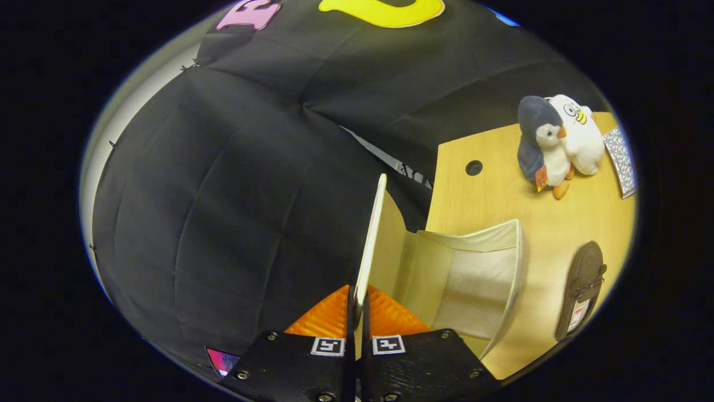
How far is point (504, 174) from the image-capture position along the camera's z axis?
383 millimetres

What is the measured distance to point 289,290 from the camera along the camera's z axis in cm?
64.9

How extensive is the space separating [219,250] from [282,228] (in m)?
0.265

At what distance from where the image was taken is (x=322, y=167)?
0.765m

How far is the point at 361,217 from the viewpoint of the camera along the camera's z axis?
84.7 cm

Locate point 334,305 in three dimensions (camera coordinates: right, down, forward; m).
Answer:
(-0.015, 0.078, 0.107)

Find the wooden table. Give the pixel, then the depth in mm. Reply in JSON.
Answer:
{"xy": [492, 194], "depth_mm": 399}

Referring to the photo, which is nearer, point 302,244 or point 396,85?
point 396,85

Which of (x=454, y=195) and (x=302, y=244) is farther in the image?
(x=302, y=244)

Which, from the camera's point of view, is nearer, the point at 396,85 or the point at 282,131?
the point at 396,85

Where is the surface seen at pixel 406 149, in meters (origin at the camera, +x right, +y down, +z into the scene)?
(0.234, -0.287, 0.866)

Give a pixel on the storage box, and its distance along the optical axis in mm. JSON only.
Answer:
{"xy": [474, 272], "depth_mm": 317}

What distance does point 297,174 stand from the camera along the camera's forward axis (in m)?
0.714

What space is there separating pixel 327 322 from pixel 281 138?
75.2 cm

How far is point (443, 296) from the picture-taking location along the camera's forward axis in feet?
1.130

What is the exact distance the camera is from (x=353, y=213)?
32.62 inches

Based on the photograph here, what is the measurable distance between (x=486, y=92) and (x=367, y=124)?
20.08 inches

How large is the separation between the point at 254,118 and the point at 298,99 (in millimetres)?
218

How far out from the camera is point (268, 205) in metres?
0.650
